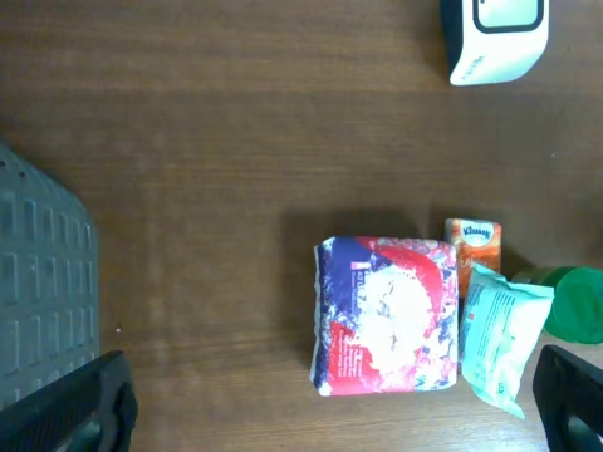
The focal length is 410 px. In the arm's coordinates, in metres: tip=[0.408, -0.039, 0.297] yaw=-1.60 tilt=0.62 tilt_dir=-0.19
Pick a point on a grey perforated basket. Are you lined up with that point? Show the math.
Grey perforated basket: pixel (15, 245)
Where the gripper would land if lowered straight down: (299, 309)
Error right in the image ~ -0.175 m
Error up in the image ~ 0.043 m
Image right, in the arm's axes = (cos(yaw), sin(yaw)) = (cos(-1.60), sin(-1.60)) = (-0.029, -1.000)
Image up, in the arm's axes = (-sin(yaw), cos(yaw)) = (1.000, -0.029)
Move = error right * image right + error up * image up = -0.175 * (-0.029, -1.000) + 0.043 * (1.000, -0.029) = (0.048, 0.174) m
Goal = tip + move = (0.408, -0.039) + (0.048, 0.174) = (0.456, 0.135) m
Length of the move = sqrt(0.048**2 + 0.174**2) = 0.180 m
Lined up (within 0.02 m)? 0.180 >= 0.02, so no
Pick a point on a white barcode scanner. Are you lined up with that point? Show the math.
White barcode scanner: pixel (495, 29)
Where the gripper would land if lowered straight down: (299, 309)
Error right in the image ~ 0.178 m
Error up in the image ~ 0.266 m
Image right, in the arm's axes = (cos(yaw), sin(yaw)) = (cos(-1.60), sin(-1.60)) = (-0.029, -1.000)
Image up, in the arm's axes = (-sin(yaw), cos(yaw)) = (1.000, -0.029)
Move = error right * image right + error up * image up = 0.178 * (-0.029, -1.000) + 0.266 * (1.000, -0.029) = (0.261, -0.186) m
Goal = tip + move = (0.408, -0.039) + (0.261, -0.186) = (0.669, -0.225) m
Length of the move = sqrt(0.261**2 + (-0.186)**2) = 0.320 m
Lined up (within 0.02 m)? 0.320 >= 0.02, so no
